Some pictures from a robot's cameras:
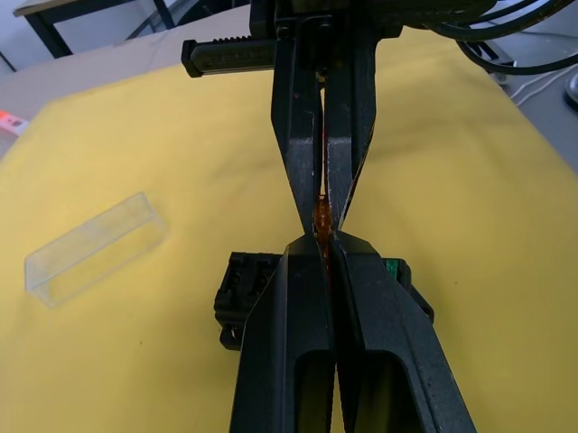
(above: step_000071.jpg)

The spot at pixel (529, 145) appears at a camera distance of 0.23 m.
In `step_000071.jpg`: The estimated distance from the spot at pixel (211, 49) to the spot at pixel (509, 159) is 0.19 m.
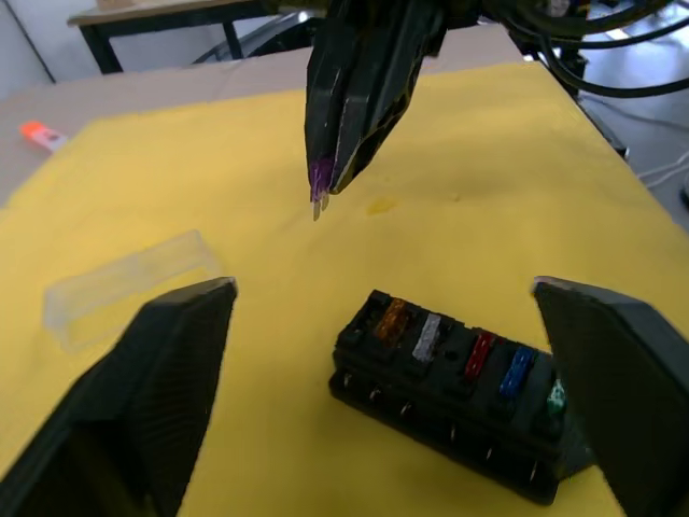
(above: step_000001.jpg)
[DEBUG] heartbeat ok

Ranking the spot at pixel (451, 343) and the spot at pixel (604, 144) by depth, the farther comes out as the spot at pixel (604, 144).
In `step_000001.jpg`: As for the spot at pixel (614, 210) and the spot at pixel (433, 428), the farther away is the spot at pixel (614, 210).
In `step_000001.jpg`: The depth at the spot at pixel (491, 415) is 0.14 m.
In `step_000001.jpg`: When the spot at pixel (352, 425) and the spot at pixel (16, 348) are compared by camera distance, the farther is the spot at pixel (16, 348).
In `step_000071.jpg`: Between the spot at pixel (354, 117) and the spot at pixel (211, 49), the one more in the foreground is the spot at pixel (354, 117).
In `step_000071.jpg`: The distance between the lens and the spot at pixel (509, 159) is 0.23 m.
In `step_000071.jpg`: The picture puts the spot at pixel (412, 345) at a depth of 0.06 m.
